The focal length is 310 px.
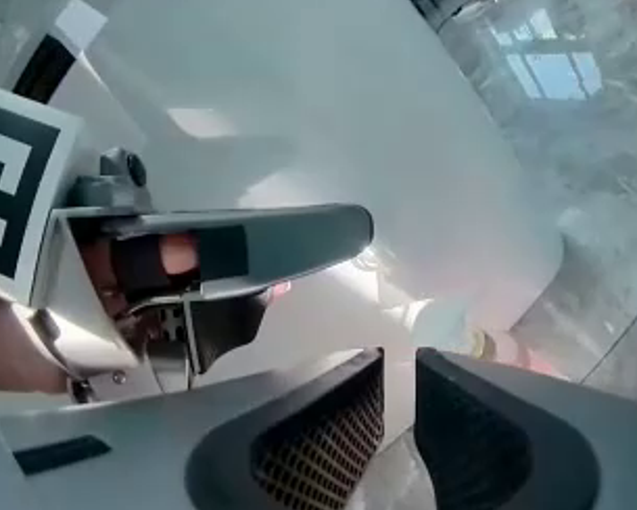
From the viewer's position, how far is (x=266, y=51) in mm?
211

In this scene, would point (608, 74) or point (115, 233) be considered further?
point (608, 74)

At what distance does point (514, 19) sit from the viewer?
921 mm

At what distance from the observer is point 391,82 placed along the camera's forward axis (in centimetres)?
23.6

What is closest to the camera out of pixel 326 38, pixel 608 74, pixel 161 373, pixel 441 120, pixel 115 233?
pixel 115 233

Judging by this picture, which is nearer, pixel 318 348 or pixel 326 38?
pixel 326 38

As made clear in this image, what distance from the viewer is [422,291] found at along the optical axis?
1.103 feet

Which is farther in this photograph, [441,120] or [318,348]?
[318,348]

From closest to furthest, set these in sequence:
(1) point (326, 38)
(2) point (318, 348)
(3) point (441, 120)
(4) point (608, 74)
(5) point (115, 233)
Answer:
(5) point (115, 233) → (1) point (326, 38) → (3) point (441, 120) → (2) point (318, 348) → (4) point (608, 74)

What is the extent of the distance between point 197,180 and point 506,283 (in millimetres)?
369

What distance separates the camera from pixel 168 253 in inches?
4.93

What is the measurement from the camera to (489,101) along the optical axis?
0.75 metres

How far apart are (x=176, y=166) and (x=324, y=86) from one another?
0.432 feet

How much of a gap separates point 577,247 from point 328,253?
43.7 cm

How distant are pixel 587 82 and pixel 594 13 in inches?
16.49

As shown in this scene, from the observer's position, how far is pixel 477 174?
288mm

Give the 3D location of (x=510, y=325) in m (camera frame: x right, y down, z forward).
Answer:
(0.270, 0.112, 0.401)

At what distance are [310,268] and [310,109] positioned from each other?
156 mm

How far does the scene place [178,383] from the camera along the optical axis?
150 millimetres

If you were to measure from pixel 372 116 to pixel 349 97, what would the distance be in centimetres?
2.6

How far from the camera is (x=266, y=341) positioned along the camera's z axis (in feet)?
1.08

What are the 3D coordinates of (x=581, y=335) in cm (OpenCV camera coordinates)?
(32.5, 11.9, 31.3)

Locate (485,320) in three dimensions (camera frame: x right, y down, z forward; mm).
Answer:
(219, 96, 386)
